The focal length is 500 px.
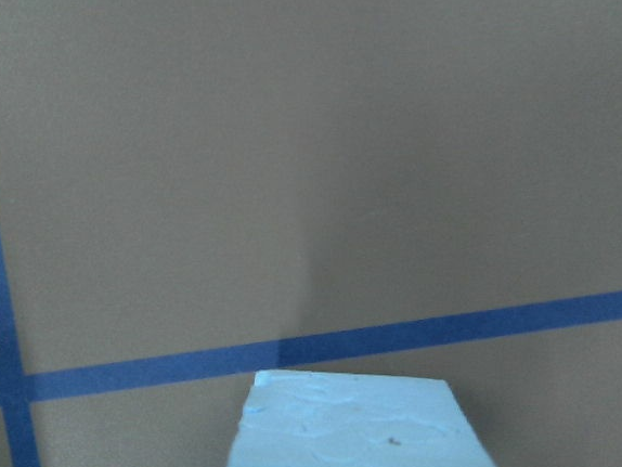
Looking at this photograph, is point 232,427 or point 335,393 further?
point 232,427

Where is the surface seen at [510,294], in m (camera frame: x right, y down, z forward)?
(0.070, 0.021, 0.176)

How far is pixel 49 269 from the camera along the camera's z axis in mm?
176

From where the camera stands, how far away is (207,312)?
177mm

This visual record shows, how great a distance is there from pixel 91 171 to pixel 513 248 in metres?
0.15

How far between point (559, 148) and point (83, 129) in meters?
0.16

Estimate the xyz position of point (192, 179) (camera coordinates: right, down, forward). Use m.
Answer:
(-0.041, -0.019, 0.173)

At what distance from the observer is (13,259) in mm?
175

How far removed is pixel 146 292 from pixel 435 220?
103 mm

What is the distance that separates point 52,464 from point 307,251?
0.12 m

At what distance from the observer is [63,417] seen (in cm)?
18.1

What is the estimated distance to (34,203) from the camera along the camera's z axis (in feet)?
0.57

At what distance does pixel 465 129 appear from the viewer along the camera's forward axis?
0.561ft

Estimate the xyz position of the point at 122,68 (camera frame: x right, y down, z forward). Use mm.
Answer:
(-64, -56, 169)

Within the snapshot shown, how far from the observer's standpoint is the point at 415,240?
0.17 metres

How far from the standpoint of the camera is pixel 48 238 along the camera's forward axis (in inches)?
6.88

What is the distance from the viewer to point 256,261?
175 mm

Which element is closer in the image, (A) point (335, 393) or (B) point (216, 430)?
(A) point (335, 393)

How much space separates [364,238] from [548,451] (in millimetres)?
102

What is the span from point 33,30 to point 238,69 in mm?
71
